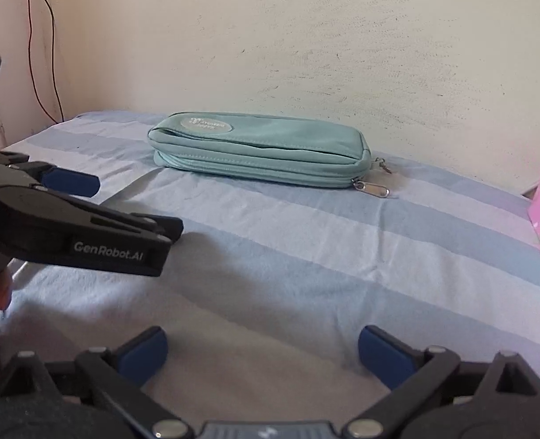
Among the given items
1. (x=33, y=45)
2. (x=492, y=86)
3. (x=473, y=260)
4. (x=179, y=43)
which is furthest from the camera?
(x=33, y=45)

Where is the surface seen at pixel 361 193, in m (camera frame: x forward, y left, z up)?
(0.239, -0.068, 0.020)

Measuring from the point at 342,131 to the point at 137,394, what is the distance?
10.27 inches

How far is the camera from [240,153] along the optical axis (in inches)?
10.00

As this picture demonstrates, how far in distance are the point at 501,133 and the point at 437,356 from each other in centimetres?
33.5

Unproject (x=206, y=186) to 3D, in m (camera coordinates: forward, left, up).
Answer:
(0.241, 0.046, 0.025)

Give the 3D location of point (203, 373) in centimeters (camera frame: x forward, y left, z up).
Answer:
(11.6, 2.6, -5.8)

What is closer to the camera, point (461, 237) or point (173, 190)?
point (461, 237)

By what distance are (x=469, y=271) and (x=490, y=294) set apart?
20 millimetres

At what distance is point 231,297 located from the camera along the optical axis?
0.150 metres

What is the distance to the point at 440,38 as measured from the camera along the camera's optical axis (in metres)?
0.286

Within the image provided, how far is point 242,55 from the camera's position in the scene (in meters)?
0.406

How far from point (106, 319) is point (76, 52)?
0.640 meters

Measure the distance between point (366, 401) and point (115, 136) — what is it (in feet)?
1.191

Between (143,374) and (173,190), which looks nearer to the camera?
(143,374)

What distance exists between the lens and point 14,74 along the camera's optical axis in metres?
0.505

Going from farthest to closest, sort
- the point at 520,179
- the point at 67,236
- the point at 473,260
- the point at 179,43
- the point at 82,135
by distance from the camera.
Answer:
1. the point at 179,43
2. the point at 82,135
3. the point at 520,179
4. the point at 473,260
5. the point at 67,236

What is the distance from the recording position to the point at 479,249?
18.7 cm

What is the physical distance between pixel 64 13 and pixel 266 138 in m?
0.603

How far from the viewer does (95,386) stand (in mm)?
65

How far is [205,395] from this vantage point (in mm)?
107

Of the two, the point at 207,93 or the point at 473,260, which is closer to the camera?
the point at 473,260

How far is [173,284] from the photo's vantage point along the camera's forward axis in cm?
15.6
